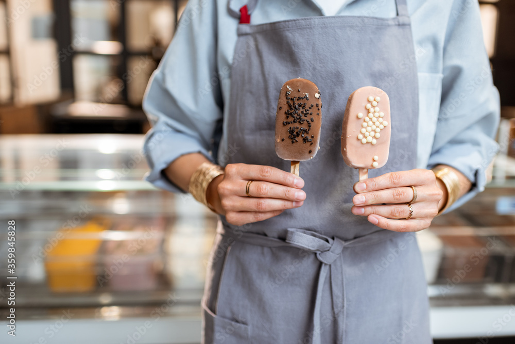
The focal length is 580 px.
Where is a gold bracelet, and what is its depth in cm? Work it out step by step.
Position in the image: (203, 181)
Edge pixels: (196, 200), (210, 162)
Size in pixels = √((210 − 196)² + (200 − 162)²) = 40 px
True size ≈ 5.4 cm
Distance from the camera = focal length × true size ÷ size in pixels = 580 × 5.4 ÷ 40 = 78.3 cm
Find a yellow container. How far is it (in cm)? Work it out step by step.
Position in the image: (74, 258)
Edge pixels: (58, 291), (93, 219)
Size in pixels = √((93 − 58)² + (291 − 219)²) = 80 px
True size ≈ 16.6 cm
Distance from the camera = focal length × true size ÷ size in pixels = 580 × 16.6 ÷ 80 = 120.3 cm
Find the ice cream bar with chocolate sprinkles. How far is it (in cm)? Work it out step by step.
Position in the image: (298, 122)
Edge pixels: (294, 173), (300, 78)
Size in pixels = √((300 − 294)² + (173 − 78)²) = 95 px
True size ≈ 11.4 cm
Distance from the camera = focal length × true size ÷ size in pixels = 580 × 11.4 ÷ 95 = 69.6 cm
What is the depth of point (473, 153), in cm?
79.3
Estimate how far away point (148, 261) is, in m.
1.236
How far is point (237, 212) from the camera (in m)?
0.722
